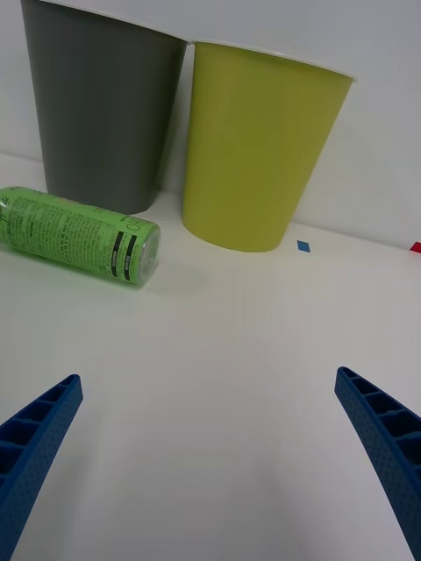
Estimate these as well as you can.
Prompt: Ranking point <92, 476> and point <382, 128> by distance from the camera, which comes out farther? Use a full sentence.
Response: Comparing point <382, 128> and point <92, 476>, the more distant object is point <382, 128>.

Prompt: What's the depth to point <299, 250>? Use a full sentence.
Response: The distance between the camera and point <299, 250> comes out to 51.9 cm.

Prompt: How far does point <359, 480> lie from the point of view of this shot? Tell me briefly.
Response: Point <359, 480> lies at roughly 21.8 cm from the camera.

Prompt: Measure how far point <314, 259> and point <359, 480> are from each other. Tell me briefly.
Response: The straight-line distance between point <314, 259> and point <359, 480> is 33.0 cm.

